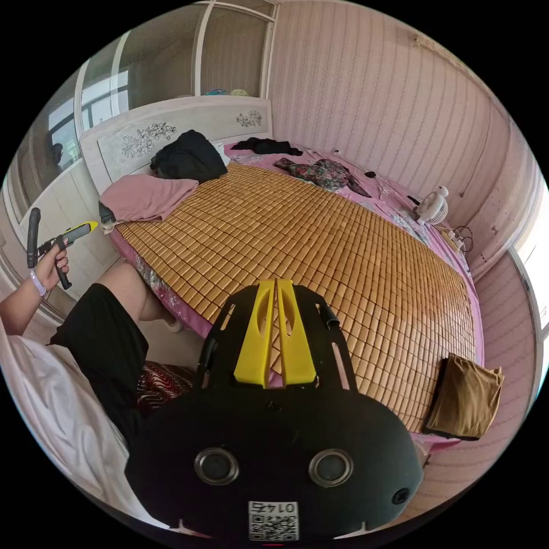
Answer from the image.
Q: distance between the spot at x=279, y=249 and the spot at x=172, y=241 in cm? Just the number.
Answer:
37.7
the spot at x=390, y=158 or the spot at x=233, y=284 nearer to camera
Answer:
spot at x=233, y=284
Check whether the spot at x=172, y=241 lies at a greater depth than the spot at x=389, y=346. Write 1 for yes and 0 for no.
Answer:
1
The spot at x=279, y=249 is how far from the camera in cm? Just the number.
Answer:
50.8
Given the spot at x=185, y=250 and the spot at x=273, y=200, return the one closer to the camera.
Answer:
spot at x=185, y=250
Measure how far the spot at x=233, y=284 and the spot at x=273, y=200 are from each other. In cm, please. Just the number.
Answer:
47.1
